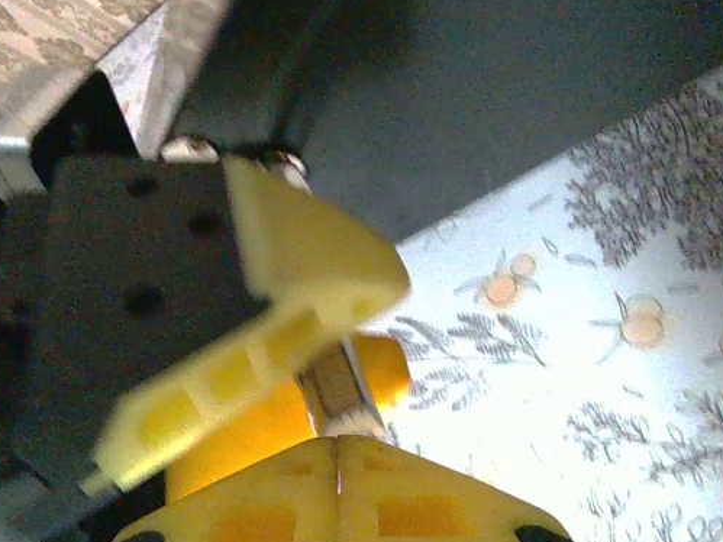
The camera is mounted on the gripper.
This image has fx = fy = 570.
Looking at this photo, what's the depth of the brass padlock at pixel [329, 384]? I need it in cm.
That's 10.0 centimetres.
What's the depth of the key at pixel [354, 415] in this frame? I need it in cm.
Depth: 9.7 centimetres.
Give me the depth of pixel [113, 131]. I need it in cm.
It's 16.1 centimetres away.
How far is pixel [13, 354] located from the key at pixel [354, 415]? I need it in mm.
The distance is about 56 millimetres.
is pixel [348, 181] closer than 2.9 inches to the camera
Nope
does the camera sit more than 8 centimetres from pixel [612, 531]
Yep
